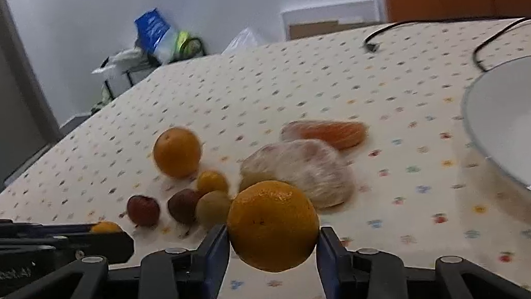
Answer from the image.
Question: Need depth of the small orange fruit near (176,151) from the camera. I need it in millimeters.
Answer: Approx. 298 mm.

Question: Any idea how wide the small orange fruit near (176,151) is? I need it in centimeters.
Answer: Approx. 4.0 cm.

